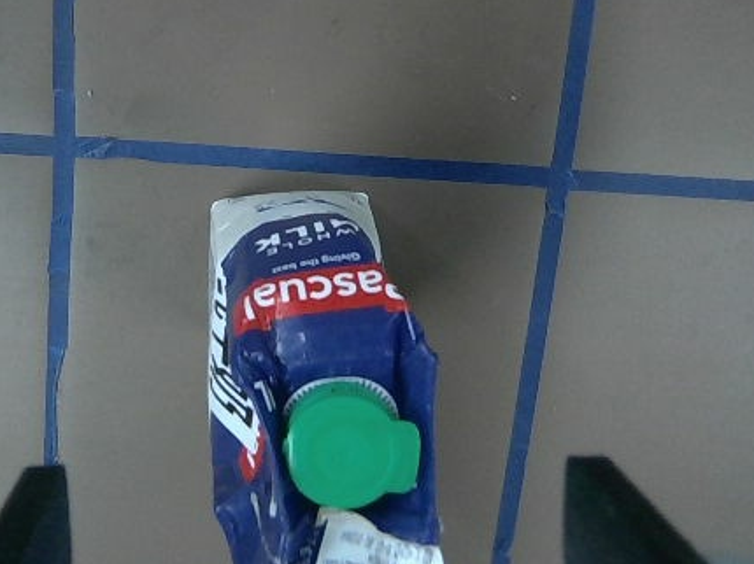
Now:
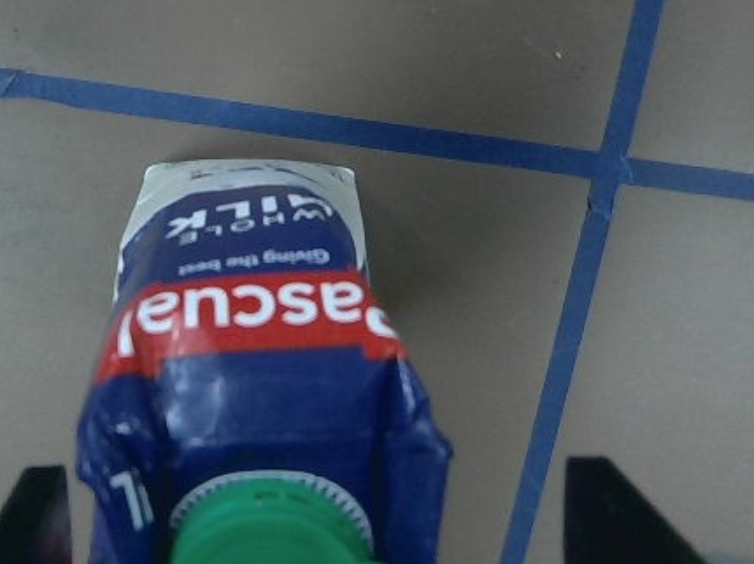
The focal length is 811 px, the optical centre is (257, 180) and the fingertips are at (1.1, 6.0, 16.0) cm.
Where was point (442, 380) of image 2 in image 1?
[448, 348]
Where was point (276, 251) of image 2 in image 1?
[328, 255]
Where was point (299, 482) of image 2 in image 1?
[355, 382]
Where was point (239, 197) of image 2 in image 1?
[298, 223]
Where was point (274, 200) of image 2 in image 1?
[321, 224]
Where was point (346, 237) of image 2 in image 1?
[368, 243]
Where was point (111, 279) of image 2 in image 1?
[200, 285]
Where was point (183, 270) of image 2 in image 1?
[274, 270]
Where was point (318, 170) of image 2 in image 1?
[342, 197]
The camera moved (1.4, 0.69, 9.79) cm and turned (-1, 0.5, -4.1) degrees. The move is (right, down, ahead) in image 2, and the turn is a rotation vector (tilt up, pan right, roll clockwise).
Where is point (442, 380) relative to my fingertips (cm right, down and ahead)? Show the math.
In image 1: (448, 348)
Lens distortion: small
With the camera's turn undone = (448, 348) rotated by (1, -0.5, 4.1) degrees = (428, 346)
Parallax in y = 346 - 380 = -34 px
Pixels from centre = 346 - 180 = 166 px
Depth = (focal length * move down - pixels from centre * move ahead) / parallax = (811 * 0.69 - 166 * 9.79) / (-34) = (559.59 - 1625.14) / (-34) = -1065.55 / (-34) = 31.3 cm
Right of the camera = (x - centre x) * depth / focal length = (442 - 257) * 31.3 / 811 = 7.1 cm
Down from the camera = (y - centre y) * depth / focal length = (380 - 180) * 31.3 / 811 = 7.7 cm
From the fingertips = (right, down, depth) - fingertips = (7.1, 7.7, 31.3) - (1.1, 6.0, 16.0) = (6.0, 1.7, 15.3) cm
Would closing now pinch that exact spot? no
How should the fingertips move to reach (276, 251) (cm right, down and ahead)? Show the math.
In image 1: (328, 255)
Lens distortion: small
With the camera's turn undone = (328, 255) rotated by (1, -0.5, 4.1) degrees = (316, 245)
Parallax in x = 316 - 276 = 40 px
Pixels from centre = 316 - 257 = 59 px
Depth = (focal length * move right - pixels from centre * move ahead) / parallax = (811 * 1.4 - 59 * 9.79) / 40 = (1135.4 - 577.61) / 40 = 557.79 / 40 = 13.9 cm
Right of the camera = (x - centre x) * depth / focal length = (276 - 257) * 13.9 / 811 = 0.3 cm
Down from the camera = (y - centre y) * depth / focal length = (251 - 180) * 13.9 / 811 = 1.2 cm
From the fingertips = (right, down, depth) - fingertips = (0.3, 1.2, 13.9) - (1.1, 6.0, 16.0) = (-0.8, -4.8, -2.1) cm
Would closing now pinch that exact spot? no
